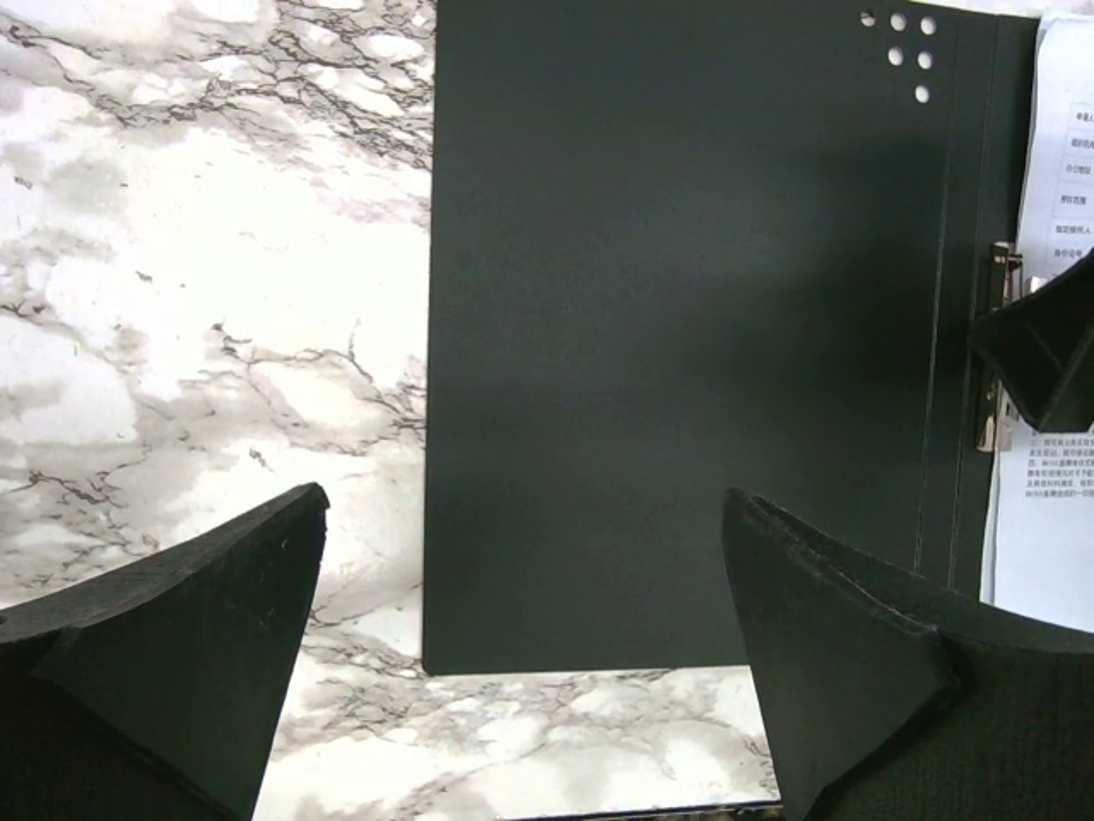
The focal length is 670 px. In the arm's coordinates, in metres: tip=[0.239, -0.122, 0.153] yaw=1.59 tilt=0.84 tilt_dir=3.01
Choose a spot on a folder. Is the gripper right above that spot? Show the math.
Folder: at (723, 218)
Spot straight below the gripper: (484, 446)
Error right in the picture ~ 0.105 m
Error up in the picture ~ 0.100 m
Picture right, in the arm's axes = (cos(yaw), sin(yaw)) = (cos(1.59), sin(1.59)) = (-0.019, 1.000)
Picture up, in the arm's axes = (-sin(yaw), cos(yaw)) = (-1.000, -0.019)
Move = error right * picture right + error up * picture up = 0.105 * (-0.019, 1.000) + 0.100 * (-1.000, -0.019) = (-0.102, 0.103) m
Goal = tip + move = (0.239, -0.122) + (-0.102, 0.103) = (0.137, -0.019) m
Distance to move = sqrt((-0.102)**2 + 0.103**2) = 0.145 m
Lined up (within 0.02 m)? 0.145 >= 0.02, so no
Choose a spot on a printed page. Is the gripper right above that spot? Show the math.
Printed page: at (1043, 517)
Spot straight below the gripper: (484, 446)
Error right in the picture ~ 0.277 m
Error up in the picture ~ -0.040 m
Picture right, in the arm's axes = (cos(yaw), sin(yaw)) = (cos(1.59), sin(1.59)) = (-0.019, 1.000)
Picture up, in the arm's axes = (-sin(yaw), cos(yaw)) = (-1.000, -0.019)
Move = error right * picture right + error up * picture up = 0.277 * (-0.019, 1.000) + (-0.040) * (-1.000, -0.019) = (0.035, 0.278) m
Goal = tip + move = (0.239, -0.122) + (0.035, 0.278) = (0.274, 0.156) m
Distance to move = sqrt(0.035**2 + 0.278**2) = 0.280 m
Lined up (within 0.02 m)? 0.280 >= 0.02, so no
